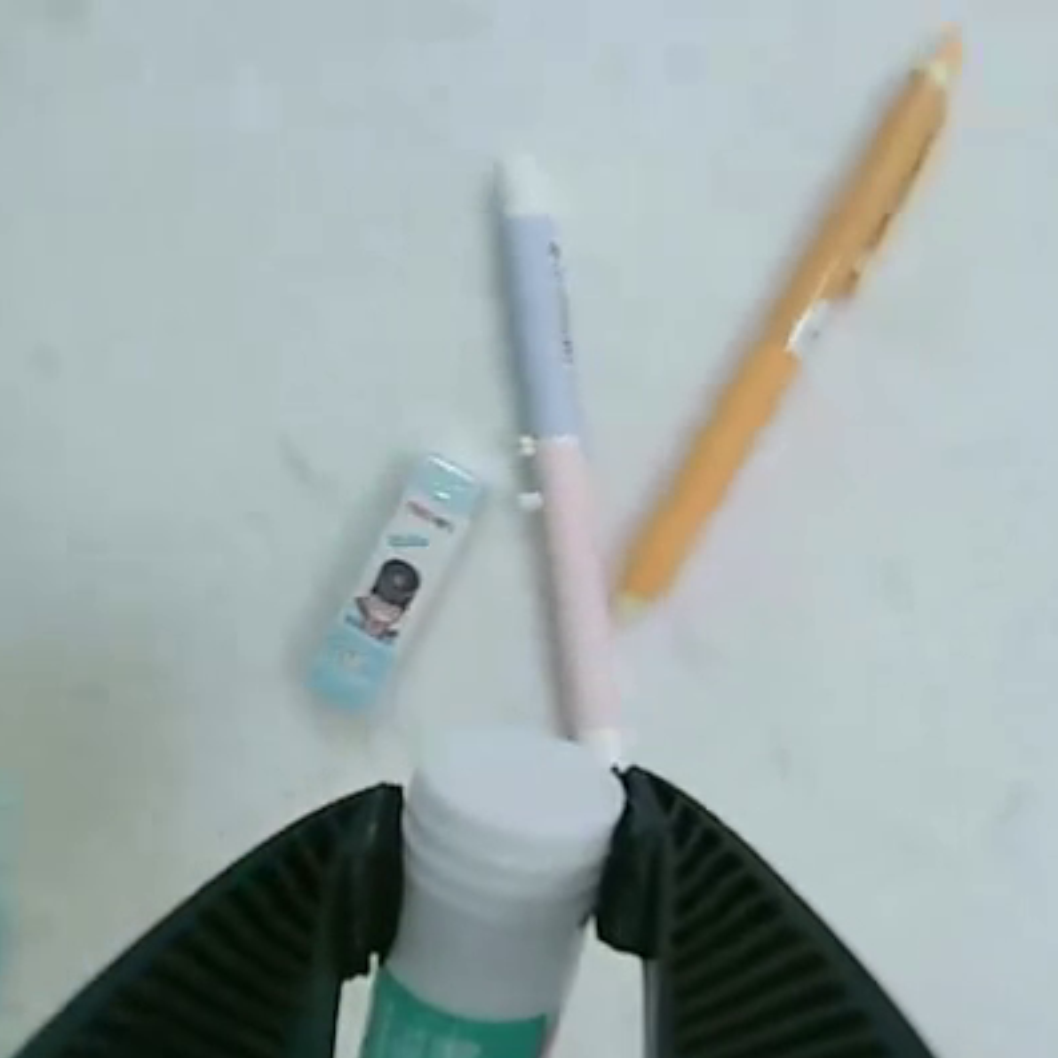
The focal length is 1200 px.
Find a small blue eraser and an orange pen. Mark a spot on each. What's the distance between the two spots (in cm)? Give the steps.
Small blue eraser: pixel (395, 592), depth: about 26.9 cm
Orange pen: pixel (870, 201), depth: about 24.7 cm
Offset in the image plane: about 12.7 cm
Depth offset = 26.9 - 24.7 = 2.2 cm
Straight-line distance = sqrt(offset in the image plane^2 + depth offset^2) = sqrt(12.7^2 + 2.2^2) = 12.9 cm
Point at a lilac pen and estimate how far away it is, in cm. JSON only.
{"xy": [526, 201], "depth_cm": 25.4}
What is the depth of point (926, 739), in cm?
26.6
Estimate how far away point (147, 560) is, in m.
0.275
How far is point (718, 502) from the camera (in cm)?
25.9
